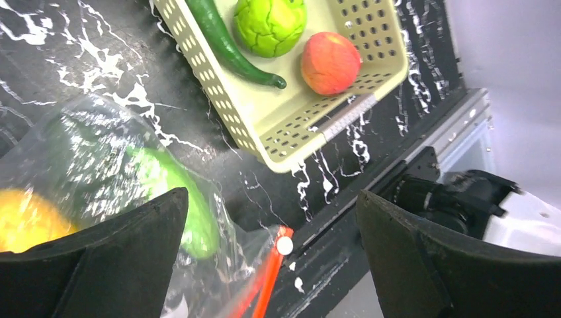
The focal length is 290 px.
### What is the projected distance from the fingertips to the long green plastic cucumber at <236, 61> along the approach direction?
Roughly 0.173 meters ahead of the tips.

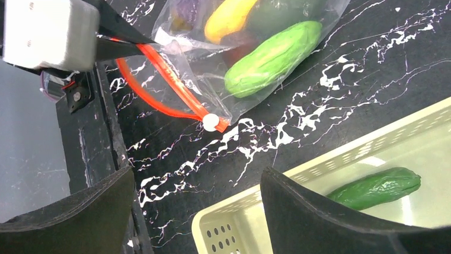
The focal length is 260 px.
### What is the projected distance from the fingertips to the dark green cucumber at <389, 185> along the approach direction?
Roughly 0.032 meters ahead of the tips.

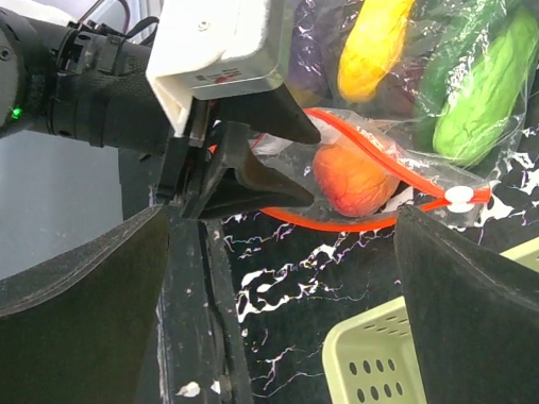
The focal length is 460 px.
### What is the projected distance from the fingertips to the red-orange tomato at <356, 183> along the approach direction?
Roughly 0.114 meters ahead of the tips.

